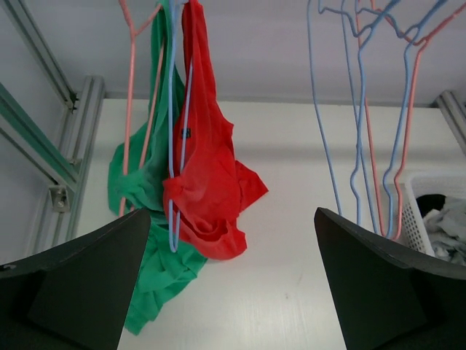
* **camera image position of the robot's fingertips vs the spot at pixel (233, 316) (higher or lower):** higher
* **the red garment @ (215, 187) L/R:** left
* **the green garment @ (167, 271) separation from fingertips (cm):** 41
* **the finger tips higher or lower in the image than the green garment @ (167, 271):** higher
